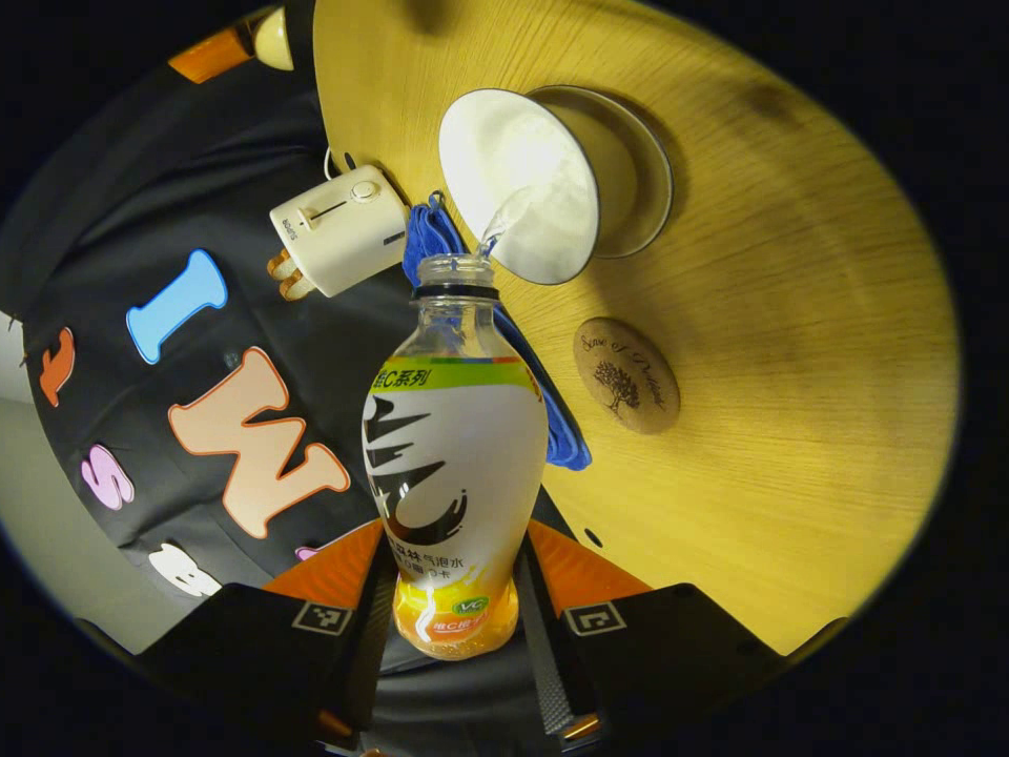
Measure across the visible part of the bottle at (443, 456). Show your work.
Real span ≈ 5.2 cm
Endpoints: (367, 468), (548, 441)
Span in pixels = √((548 - 367)² + (468 - 441)²) = 183 px
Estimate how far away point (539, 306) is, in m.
0.244
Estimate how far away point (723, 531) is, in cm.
17.2
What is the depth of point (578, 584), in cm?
7.8
